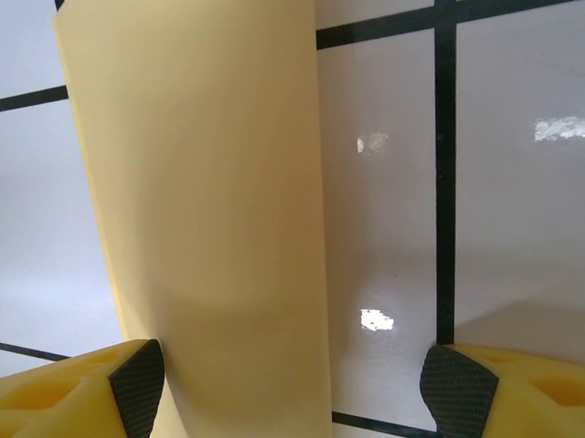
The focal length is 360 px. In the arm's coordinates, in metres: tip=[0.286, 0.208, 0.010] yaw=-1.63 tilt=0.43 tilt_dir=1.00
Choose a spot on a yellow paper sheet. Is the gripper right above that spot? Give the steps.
Yellow paper sheet: at (194, 91)
Spot straight below the gripper: (300, 355)
Error right in the picture ≈ -0.022 m
Error up in the picture ≈ 0.066 m
Picture right, in the arm's axes = (cos(yaw), sin(yaw)) = (cos(-1.63), sin(-1.63)) = (-0.059, -0.998)
Picture up, in the arm's axes = (-sin(yaw), cos(yaw)) = (0.998, -0.059)
Move = error right · picture right + error up · picture up = -0.022 · (-0.059, -0.998) + 0.066 · (0.998, -0.059) = (0.067, 0.018) m
Goal = tip + move = (0.286, 0.208) + (0.067, 0.018) = (0.353, 0.226) m
Distance to move = √(0.067² + 0.018²) = 0.069 m
Lined up (within 0.02 m)? 0.069 ≥ 0.02, so no
